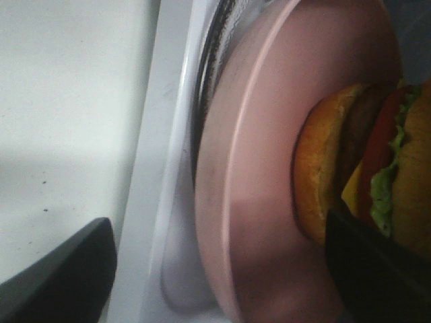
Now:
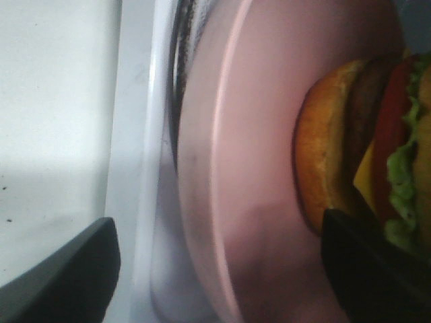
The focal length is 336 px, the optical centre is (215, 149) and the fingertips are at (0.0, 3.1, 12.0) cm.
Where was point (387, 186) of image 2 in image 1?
[369, 200]
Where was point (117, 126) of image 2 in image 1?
[143, 136]
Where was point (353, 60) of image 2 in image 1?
[353, 85]
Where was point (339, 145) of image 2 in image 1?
[332, 161]
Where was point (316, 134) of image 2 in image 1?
[313, 151]
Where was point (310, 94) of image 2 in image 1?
[312, 113]
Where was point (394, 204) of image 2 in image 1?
[374, 217]
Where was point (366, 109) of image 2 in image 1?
[359, 132]
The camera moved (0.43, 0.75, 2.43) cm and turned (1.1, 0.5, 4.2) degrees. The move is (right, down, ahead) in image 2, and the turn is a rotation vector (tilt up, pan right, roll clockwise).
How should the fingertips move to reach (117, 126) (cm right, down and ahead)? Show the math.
In image 1: (143, 136)
Lens distortion: small
With the camera's turn undone = (143, 136) rotated by (-1.1, -0.5, -4.2) degrees = (139, 148)
Parallax in x = 139 − 117 = 22 px
Pixels from centre = 139 − 215 = -76 px
Depth = (focal length × move right − pixels from centre × move ahead) / parallax = (336 × 0.43 − (-76) × 2.43) / 22 = (144.48 − (-184.68)) / 22 = 329.16 / 22 = 15.0 cm
Right of the camera = (x − centre x) × depth / focal length = (117 − 215) × 15.0 / 336 = -4.4 cm
Down from the camera = (y − centre y) × depth / focal length = (126 − 149) × 15.0 / 336 = -1.0 cm
Offset = (right, down, depth) − fingertips = (-4.4, -1.0, 15.0) − (0.0, 3.1, 12.0) = (-4.4, -4.1, 3.0) cm
Would closing now pinch that exact spot? no
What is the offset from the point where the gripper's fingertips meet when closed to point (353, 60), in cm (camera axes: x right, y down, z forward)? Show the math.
In image 1: (353, 85)
Lens distortion: small
With the camera's turn undone = (353, 85) rotated by (-1.1, -0.5, -4.2) degrees = (344, 82)
Parallax in y = 82 − 60 = 22 px
Pixels from centre = 82 − 149 = -67 px
Depth = (focal length × move down − pixels from centre × move ahead) / parallax = (336 × 0.75 − (-67) × 2.43) / 22 = (252 − (-162.81)) / 22 = 414.81 / 22 = 18.9 cm
Right of the camera ≈ 7.6 cm
Down from the camera ≈ -4.9 cm
Offset = (right, down, depth) − fingertips = (7.6, -4.9, 18.9) − (0.0, 3.1, 12.0) = (7.6, -8.0, 6.9) cm
Would closing now pinch that exact spot? no
